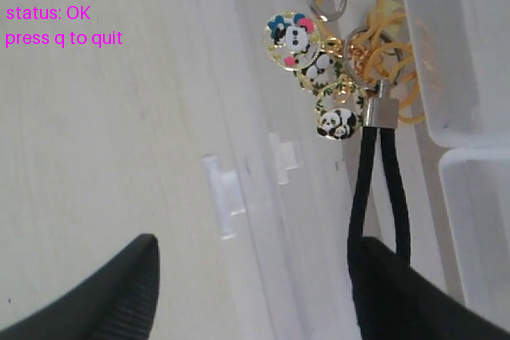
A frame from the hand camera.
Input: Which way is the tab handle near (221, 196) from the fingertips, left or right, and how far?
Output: Left by 2.5 centimetres.
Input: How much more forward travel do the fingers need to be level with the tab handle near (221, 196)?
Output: 12.1 centimetres.
